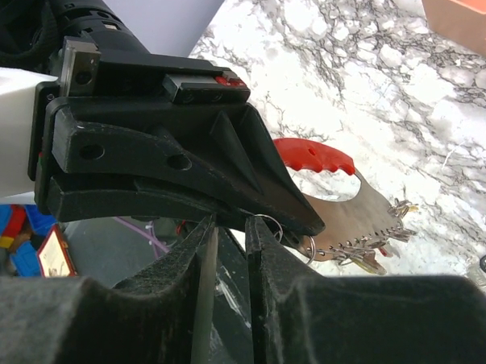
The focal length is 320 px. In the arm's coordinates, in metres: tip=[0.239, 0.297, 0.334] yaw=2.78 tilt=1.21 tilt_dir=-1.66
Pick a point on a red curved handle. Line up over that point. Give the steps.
Red curved handle: pixel (299, 153)
Spot straight below the gripper: (232, 219)
Error right in the picture ≈ 0.003 m
Error up in the picture ≈ 0.052 m
Picture right, in the arm's axes = (cos(yaw), sin(yaw)) = (cos(2.78), sin(2.78)) = (-0.935, 0.354)
Picture up, in the arm's axes = (-sin(yaw), cos(yaw)) = (-0.354, -0.935)
Move = error right × picture right + error up × picture up = 0.003 × (-0.935, 0.354) + 0.052 × (-0.354, -0.935) = (-0.021, -0.048) m
Target = tip + move = (0.239, 0.297) + (-0.021, -0.048) = (0.218, 0.249) m
Length of the move = √((-0.021)² + (-0.048)²) = 0.052 m
Lined up before moving (within 0.02 m)? 0.052 ≥ 0.02, so no
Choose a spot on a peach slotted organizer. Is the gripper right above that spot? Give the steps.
Peach slotted organizer: pixel (466, 14)
Spot straight below the gripper: (232, 219)
Error right in the picture ≈ 0.120 m
Error up in the picture ≈ 0.223 m
Picture right, in the arm's axes = (cos(yaw), sin(yaw)) = (cos(2.78), sin(2.78)) = (-0.935, 0.354)
Picture up, in the arm's axes = (-sin(yaw), cos(yaw)) = (-0.354, -0.935)
Move = error right × picture right + error up × picture up = 0.120 × (-0.935, 0.354) + 0.223 × (-0.354, -0.935) = (-0.191, -0.166) m
Target = tip + move = (0.239, 0.297) + (-0.191, -0.166) = (0.048, 0.131) m
Length of the move = √((-0.191)² + (-0.166)²) = 0.253 m
Lined up (within 0.02 m)? 0.253 ≥ 0.02, so no
